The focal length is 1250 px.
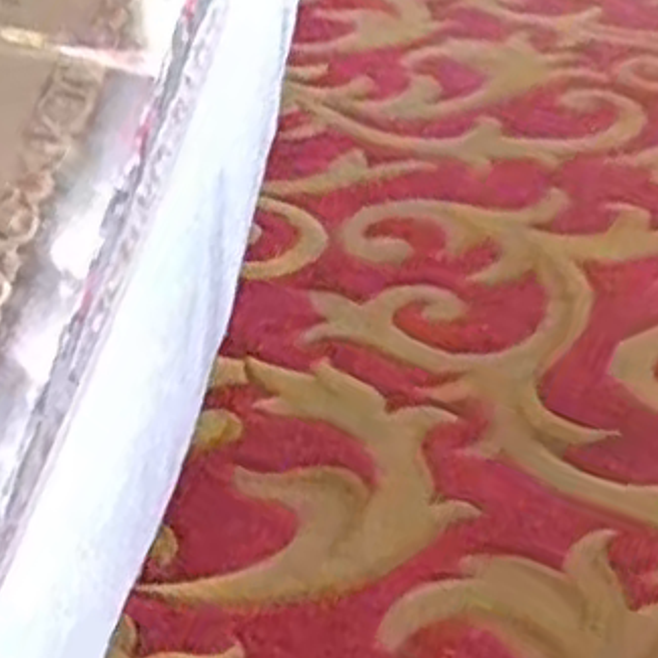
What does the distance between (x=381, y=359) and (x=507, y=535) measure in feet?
1.230

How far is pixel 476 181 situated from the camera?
240.8 cm

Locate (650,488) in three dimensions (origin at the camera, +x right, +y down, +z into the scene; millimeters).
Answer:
(393, 196, 1552)

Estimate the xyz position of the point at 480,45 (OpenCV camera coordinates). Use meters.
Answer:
(0.326, -0.611, 2.724)

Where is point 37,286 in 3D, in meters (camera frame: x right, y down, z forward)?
(-0.114, -0.017, 0.485)

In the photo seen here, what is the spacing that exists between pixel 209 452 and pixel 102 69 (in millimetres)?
921

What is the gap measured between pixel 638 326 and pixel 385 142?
67.6 cm

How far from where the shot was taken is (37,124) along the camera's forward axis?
22.72 inches

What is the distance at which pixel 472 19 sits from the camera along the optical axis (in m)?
2.815

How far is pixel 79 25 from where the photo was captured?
67.3cm

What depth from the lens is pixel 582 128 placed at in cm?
239.3

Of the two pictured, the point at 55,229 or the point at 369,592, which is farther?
the point at 369,592

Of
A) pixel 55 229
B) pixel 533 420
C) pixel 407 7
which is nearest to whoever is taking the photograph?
pixel 55 229

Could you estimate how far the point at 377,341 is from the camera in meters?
1.837

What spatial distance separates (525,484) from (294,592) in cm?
32.1

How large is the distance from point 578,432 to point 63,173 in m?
1.116

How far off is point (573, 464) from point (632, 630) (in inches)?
9.16

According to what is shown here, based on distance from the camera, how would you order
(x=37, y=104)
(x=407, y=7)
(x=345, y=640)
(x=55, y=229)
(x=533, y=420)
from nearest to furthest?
1. (x=55, y=229)
2. (x=37, y=104)
3. (x=345, y=640)
4. (x=533, y=420)
5. (x=407, y=7)

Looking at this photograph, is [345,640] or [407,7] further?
[407,7]

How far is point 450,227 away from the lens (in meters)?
1.972

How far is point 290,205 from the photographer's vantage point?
2.108 metres

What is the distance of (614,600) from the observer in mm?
1410

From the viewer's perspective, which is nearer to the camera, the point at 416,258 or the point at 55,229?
the point at 55,229
